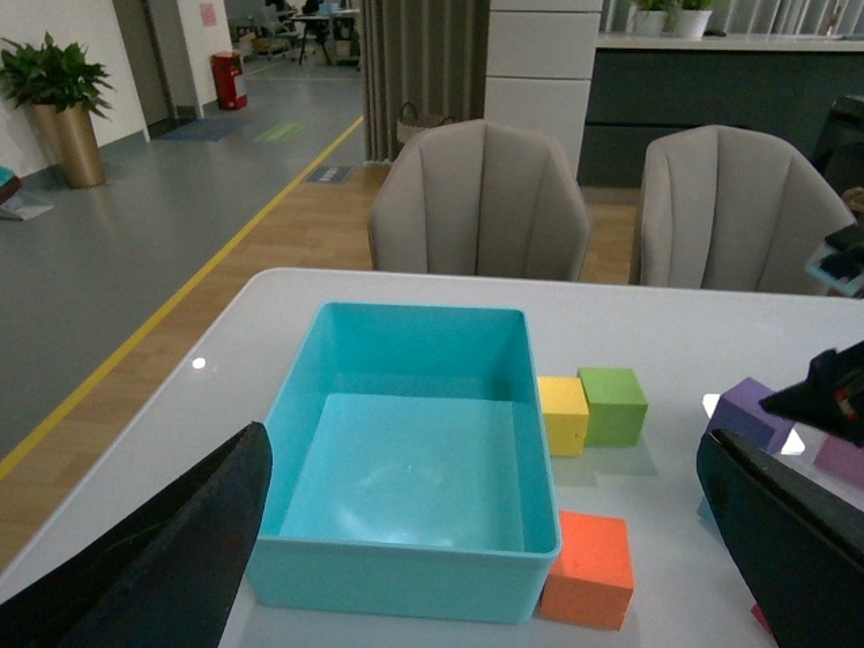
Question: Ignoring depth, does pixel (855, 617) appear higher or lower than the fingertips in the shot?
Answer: lower

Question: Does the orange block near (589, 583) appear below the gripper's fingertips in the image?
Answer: yes

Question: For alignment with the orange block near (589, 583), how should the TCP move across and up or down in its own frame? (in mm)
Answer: right by 105mm, then down by 279mm

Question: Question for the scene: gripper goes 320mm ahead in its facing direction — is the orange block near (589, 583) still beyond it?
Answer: no

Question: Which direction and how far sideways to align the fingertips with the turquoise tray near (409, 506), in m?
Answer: left by 0.029m

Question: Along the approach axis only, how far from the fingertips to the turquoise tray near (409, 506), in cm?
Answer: roughly 28.1cm

